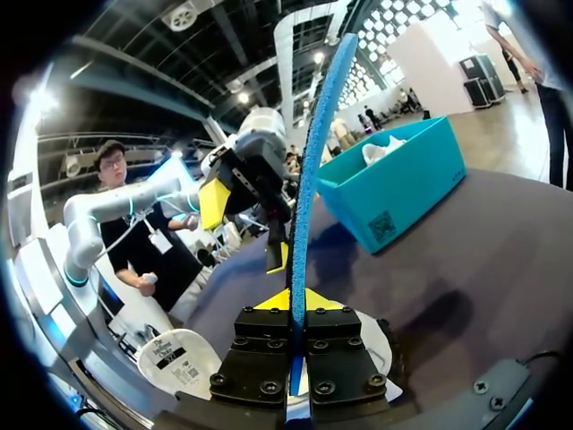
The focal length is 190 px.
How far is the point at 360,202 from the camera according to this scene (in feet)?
0.924

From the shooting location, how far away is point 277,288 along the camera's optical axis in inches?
16.20

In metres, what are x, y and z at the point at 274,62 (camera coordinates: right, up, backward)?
(-0.823, 5.284, -4.633)

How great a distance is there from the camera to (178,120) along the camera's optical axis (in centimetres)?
473.5

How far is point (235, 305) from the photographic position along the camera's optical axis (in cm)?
44.6

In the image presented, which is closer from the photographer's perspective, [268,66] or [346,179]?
[346,179]

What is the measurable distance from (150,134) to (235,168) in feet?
22.290

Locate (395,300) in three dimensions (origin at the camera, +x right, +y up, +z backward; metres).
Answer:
(0.125, -0.105, -0.207)

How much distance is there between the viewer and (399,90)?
16.428 ft

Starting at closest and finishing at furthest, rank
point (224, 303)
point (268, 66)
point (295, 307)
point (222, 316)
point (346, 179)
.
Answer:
point (295, 307) < point (222, 316) < point (224, 303) < point (346, 179) < point (268, 66)

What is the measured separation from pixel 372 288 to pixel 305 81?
8.467 metres

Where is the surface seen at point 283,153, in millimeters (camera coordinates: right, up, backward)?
(-27, 115, -311)

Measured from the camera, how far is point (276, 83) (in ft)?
19.050

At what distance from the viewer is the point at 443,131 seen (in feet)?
0.843

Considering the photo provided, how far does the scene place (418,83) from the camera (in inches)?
146.23

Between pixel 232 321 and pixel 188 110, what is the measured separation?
648.3 centimetres

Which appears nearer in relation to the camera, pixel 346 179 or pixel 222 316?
pixel 222 316

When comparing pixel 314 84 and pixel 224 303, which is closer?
pixel 224 303

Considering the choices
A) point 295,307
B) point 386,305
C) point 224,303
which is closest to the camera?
point 295,307

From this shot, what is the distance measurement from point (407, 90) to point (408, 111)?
2.817 feet

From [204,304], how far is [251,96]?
7.480 meters

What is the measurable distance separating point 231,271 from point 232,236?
3.459m

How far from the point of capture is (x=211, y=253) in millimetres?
3521
